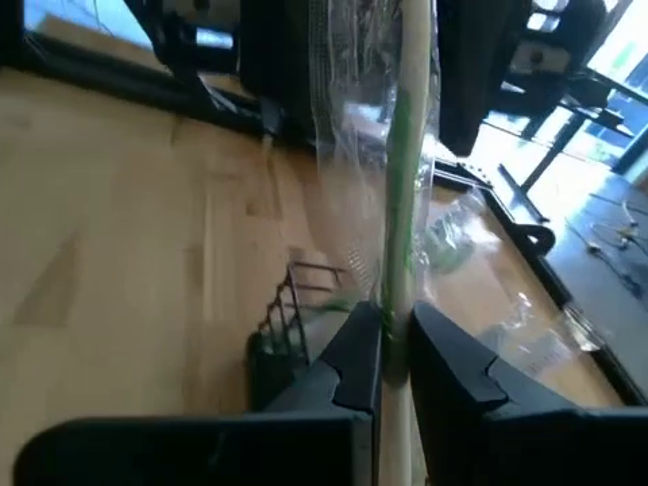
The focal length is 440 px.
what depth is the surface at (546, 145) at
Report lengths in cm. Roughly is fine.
363 centimeters

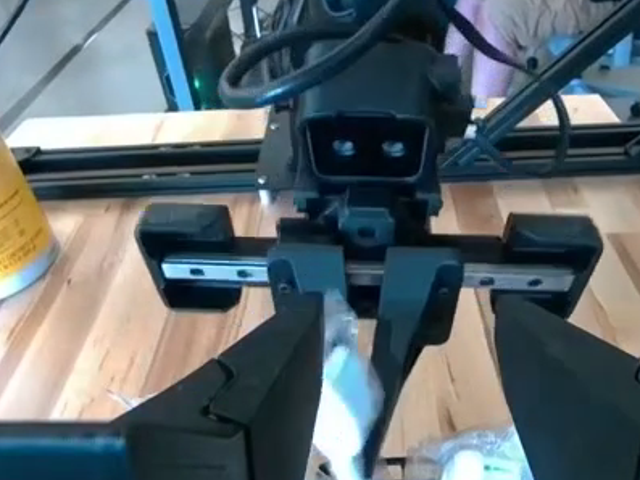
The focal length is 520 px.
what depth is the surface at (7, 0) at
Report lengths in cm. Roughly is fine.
386 centimeters

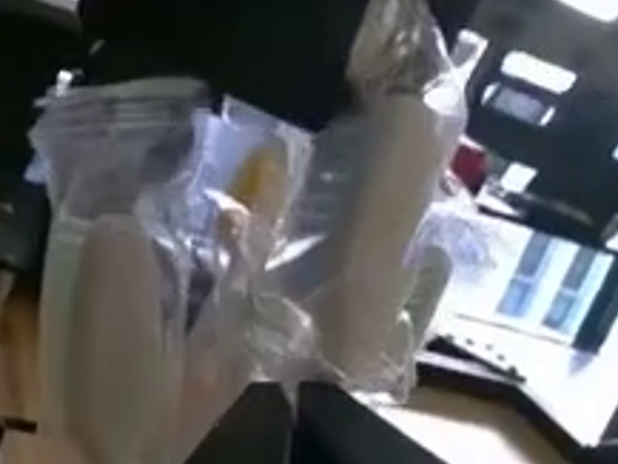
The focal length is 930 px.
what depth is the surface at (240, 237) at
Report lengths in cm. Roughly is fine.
13 centimeters

